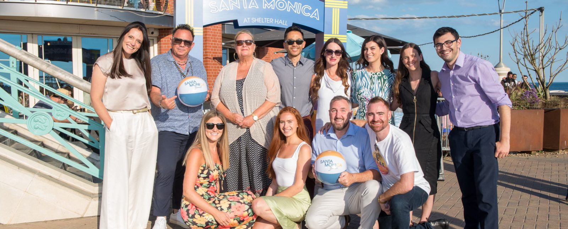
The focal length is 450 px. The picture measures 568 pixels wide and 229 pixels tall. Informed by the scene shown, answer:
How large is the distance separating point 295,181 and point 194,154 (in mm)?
951

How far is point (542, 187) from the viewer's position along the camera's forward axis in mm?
7023

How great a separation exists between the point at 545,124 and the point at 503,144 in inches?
331

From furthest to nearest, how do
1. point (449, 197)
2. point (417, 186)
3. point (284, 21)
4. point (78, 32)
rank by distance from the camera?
point (78, 32)
point (284, 21)
point (449, 197)
point (417, 186)

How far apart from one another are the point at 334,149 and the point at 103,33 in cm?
1125

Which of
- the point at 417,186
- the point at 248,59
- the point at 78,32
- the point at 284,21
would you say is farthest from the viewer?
the point at 78,32

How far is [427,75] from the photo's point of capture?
13.8 ft

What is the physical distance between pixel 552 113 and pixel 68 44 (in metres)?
13.1

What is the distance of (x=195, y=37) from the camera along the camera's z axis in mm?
8266

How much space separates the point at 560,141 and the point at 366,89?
28.0 ft

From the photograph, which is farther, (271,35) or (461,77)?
(271,35)

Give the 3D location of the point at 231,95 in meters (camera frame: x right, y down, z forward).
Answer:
(-0.52, -0.19, 4.37)

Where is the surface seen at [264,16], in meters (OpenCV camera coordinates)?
(-0.41, -2.02, 9.20)

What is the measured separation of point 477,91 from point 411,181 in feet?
3.31

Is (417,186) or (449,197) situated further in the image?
(449,197)

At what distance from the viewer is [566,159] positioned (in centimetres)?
987

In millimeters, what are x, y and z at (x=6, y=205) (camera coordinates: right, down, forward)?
(-2809, 921, 4516)

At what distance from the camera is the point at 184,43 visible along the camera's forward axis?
445 cm

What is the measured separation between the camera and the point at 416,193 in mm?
3723

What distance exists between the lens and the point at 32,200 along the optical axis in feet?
15.2

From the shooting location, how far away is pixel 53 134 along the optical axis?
4668 millimetres

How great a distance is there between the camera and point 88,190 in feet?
16.1

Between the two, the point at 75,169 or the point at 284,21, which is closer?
the point at 75,169
